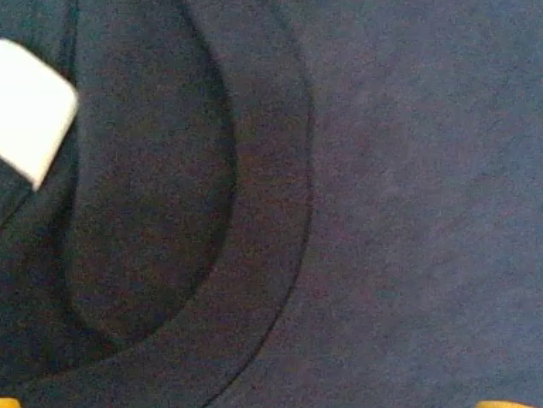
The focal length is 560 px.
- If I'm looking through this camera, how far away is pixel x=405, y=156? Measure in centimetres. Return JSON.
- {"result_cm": 17}
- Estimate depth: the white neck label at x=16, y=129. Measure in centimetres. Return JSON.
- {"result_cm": 14}
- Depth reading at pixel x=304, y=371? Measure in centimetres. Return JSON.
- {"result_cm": 15}
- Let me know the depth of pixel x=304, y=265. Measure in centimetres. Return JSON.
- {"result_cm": 16}
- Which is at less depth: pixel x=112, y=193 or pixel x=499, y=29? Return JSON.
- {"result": "pixel x=112, y=193"}
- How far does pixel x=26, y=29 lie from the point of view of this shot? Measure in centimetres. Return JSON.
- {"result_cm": 15}
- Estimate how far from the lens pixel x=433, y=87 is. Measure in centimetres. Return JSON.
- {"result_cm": 18}
